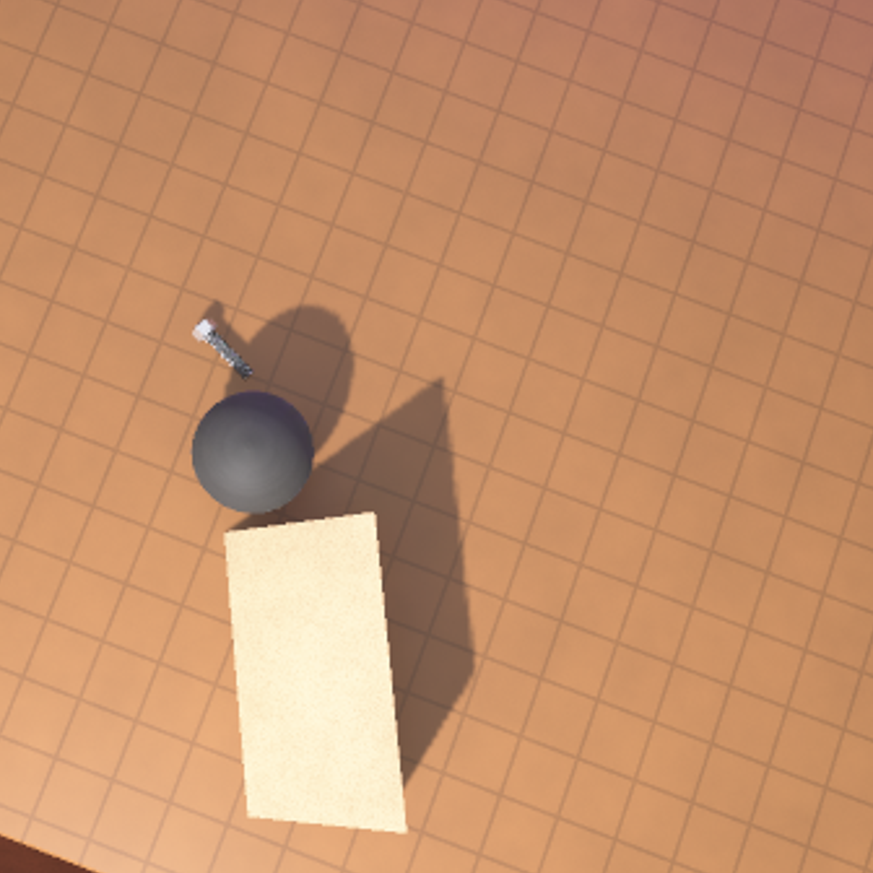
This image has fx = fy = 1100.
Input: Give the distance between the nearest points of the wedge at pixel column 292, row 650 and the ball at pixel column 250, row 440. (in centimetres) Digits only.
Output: 0.9
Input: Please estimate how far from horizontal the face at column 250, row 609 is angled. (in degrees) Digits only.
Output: 42
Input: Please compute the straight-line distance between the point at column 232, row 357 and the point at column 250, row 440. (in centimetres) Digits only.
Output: 8.0
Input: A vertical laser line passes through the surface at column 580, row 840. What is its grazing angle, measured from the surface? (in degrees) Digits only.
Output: 90
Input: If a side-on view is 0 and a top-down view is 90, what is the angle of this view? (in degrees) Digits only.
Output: 81
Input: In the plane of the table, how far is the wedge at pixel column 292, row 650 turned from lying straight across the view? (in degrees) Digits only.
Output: 84
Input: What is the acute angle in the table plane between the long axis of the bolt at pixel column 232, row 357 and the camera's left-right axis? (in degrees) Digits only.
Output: 46
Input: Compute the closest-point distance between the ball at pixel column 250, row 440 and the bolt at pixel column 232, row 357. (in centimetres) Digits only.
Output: 1.9
